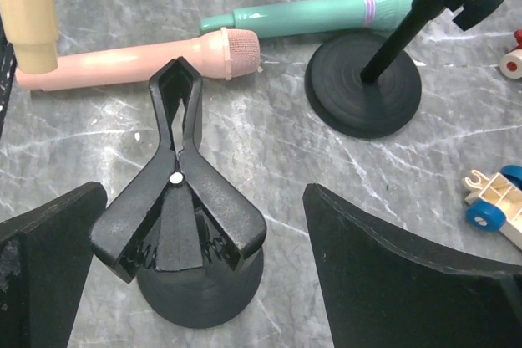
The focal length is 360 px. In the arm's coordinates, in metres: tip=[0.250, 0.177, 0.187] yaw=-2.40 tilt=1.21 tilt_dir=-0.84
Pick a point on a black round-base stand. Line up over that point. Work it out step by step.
Black round-base stand: at (367, 110)
Going straight down, the gripper lands at: (201, 193)
Error right in the image ≈ 0.152 m
Error up in the image ≈ 0.117 m
Image right, in the arm's axes = (cos(yaw), sin(yaw)) = (cos(-2.40), sin(-2.40)) = (-0.737, -0.675)
Image up, in the arm's axes = (-sin(yaw), cos(yaw)) = (0.675, -0.737)
Move = error right * image right + error up * image up = 0.152 * (-0.737, -0.675) + 0.117 * (0.675, -0.737) = (-0.033, -0.189) m
Goal = tip + move = (0.250, 0.177) + (-0.033, -0.189) = (0.217, -0.012) m
Distance to move = sqrt((-0.033)^2 + (-0.189)^2) = 0.192 m
Lined up to begin with (within 0.02 m)? 0.192 >= 0.02, so no
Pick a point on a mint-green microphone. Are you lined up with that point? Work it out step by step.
Mint-green microphone: at (374, 9)
Going straight down, the gripper lands at: (201, 193)
Error right in the image ≈ 0.167 m
Error up in the image ≈ 0.219 m
Image right, in the arm's axes = (cos(yaw), sin(yaw)) = (cos(-2.40), sin(-2.40)) = (-0.737, -0.675)
Image up, in the arm's axes = (-sin(yaw), cos(yaw)) = (0.675, -0.737)
Move = error right * image right + error up * image up = 0.167 * (-0.737, -0.675) + 0.219 * (0.675, -0.737) = (0.025, -0.274) m
Goal = tip + move = (0.250, 0.177) + (0.025, -0.274) = (0.275, -0.097) m
Distance to move = sqrt(0.025^2 + (-0.274)^2) = 0.275 m
Lined up (within 0.02 m)? 0.275 >= 0.02, so no
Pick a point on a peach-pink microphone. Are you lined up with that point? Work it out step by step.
Peach-pink microphone: at (222, 53)
Going straight down, the gripper lands at: (201, 193)
Error right in the image ≈ 0.014 m
Error up in the image ≈ 0.161 m
Image right, in the arm's axes = (cos(yaw), sin(yaw)) = (cos(-2.40), sin(-2.40)) = (-0.737, -0.675)
Image up, in the arm's axes = (-sin(yaw), cos(yaw)) = (0.675, -0.737)
Move = error right * image right + error up * image up = 0.014 * (-0.737, -0.675) + 0.161 * (0.675, -0.737) = (0.098, -0.128) m
Goal = tip + move = (0.250, 0.177) + (0.098, -0.128) = (0.348, 0.049) m
Distance to move = sqrt(0.098^2 + (-0.128)^2) = 0.161 m
Lined up (within 0.02 m)? 0.161 >= 0.02, so no
